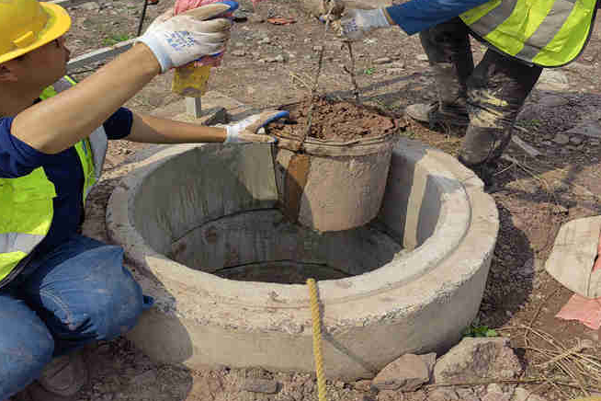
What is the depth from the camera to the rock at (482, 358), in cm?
223.0
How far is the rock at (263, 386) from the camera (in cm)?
211.3
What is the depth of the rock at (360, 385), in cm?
217.4
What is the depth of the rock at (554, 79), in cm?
426.6
